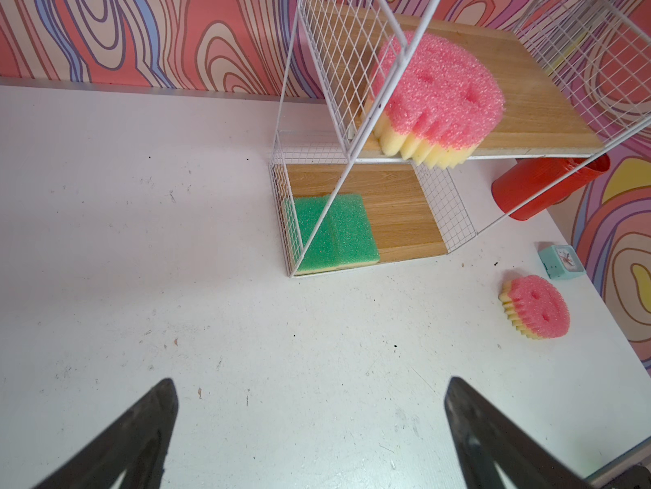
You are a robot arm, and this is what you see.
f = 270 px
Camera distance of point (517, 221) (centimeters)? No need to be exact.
about 61 centimeters

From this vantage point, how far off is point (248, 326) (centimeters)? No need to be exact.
about 36 centimeters

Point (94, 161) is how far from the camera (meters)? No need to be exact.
about 0.38 meters

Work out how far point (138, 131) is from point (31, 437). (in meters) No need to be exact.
about 0.39 meters

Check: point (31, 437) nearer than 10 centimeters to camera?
no

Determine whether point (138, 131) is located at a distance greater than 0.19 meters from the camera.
yes

